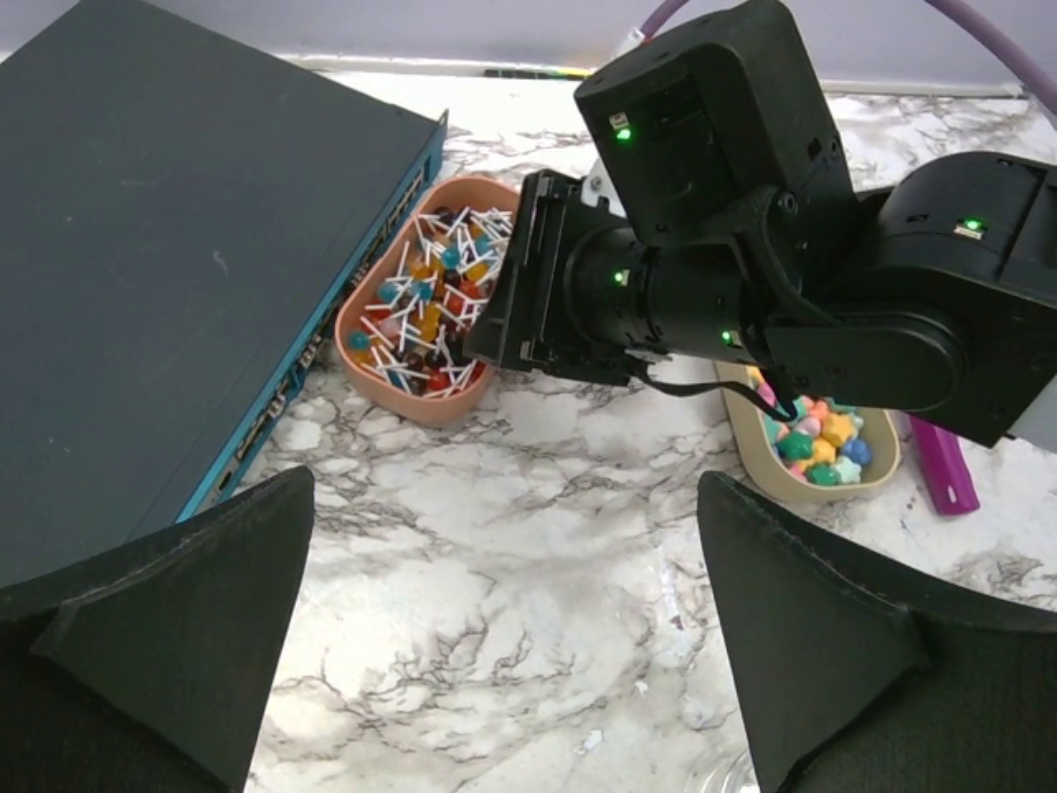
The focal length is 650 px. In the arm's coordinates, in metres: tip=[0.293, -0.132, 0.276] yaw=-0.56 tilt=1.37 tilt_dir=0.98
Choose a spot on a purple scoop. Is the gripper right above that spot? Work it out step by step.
Purple scoop: at (948, 479)
Spot straight below the gripper: (438, 645)
Error right in the picture ~ 0.357 m
Error up in the picture ~ 0.118 m
Picture right, in the arm's axes = (cos(yaw), sin(yaw)) = (cos(-0.56), sin(-0.56)) = (0.847, -0.531)
Picture up, in the arm's axes = (-sin(yaw), cos(yaw)) = (0.531, 0.847)
Move = error right * picture right + error up * picture up = 0.357 * (0.847, -0.531) + 0.118 * (0.531, 0.847) = (0.365, -0.090) m
New position = tip + move = (0.293, -0.132) + (0.365, -0.090) = (0.658, -0.222) m
Length of the move = sqrt(0.365**2 + (-0.090)**2) = 0.376 m
Lined up (within 0.02 m)? 0.376 >= 0.02, so no
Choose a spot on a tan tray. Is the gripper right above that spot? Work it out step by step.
Tan tray: at (483, 194)
Spot straight below the gripper: (438, 645)
Error right in the picture ~ 0.008 m
Error up in the picture ~ 0.317 m
Picture right, in the arm's axes = (cos(yaw), sin(yaw)) = (cos(-0.56), sin(-0.56)) = (0.847, -0.531)
Picture up, in the arm's axes = (-sin(yaw), cos(yaw)) = (0.531, 0.847)
Move = error right * picture right + error up * picture up = 0.008 * (0.847, -0.531) + 0.317 * (0.531, 0.847) = (0.175, 0.264) m
New position = tip + move = (0.293, -0.132) + (0.175, 0.264) = (0.468, 0.132) m
Length of the move = sqrt(0.175**2 + 0.264**2) = 0.317 m
Lined up (within 0.02 m)? 0.317 >= 0.02, so no
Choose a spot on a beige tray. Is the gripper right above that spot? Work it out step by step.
Beige tray: at (765, 470)
Spot straight below the gripper: (438, 645)
Error right in the picture ~ 0.210 m
Error up in the picture ~ 0.114 m
Picture right, in the arm's axes = (cos(yaw), sin(yaw)) = (cos(-0.56), sin(-0.56)) = (0.847, -0.531)
Picture up, in the arm's axes = (-sin(yaw), cos(yaw)) = (0.531, 0.847)
Move = error right * picture right + error up * picture up = 0.210 * (0.847, -0.531) + 0.114 * (0.531, 0.847) = (0.238, -0.015) m
New position = tip + move = (0.293, -0.132) + (0.238, -0.015) = (0.531, -0.147) m
Length of the move = sqrt(0.238**2 + (-0.015)**2) = 0.238 m
Lined up (within 0.02 m)? 0.238 >= 0.02, so no
